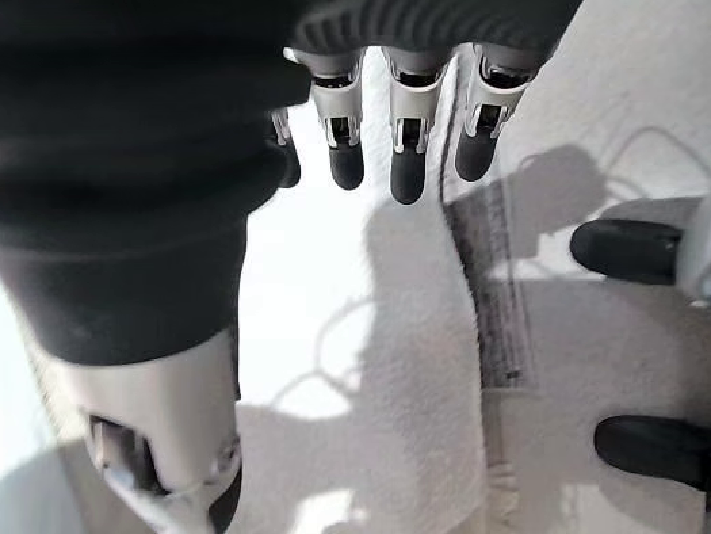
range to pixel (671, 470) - 458 mm
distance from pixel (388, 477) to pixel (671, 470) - 331 mm
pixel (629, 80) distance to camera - 473 mm
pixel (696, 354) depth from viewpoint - 477 mm
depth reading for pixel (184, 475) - 75 mm
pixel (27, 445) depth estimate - 342 mm
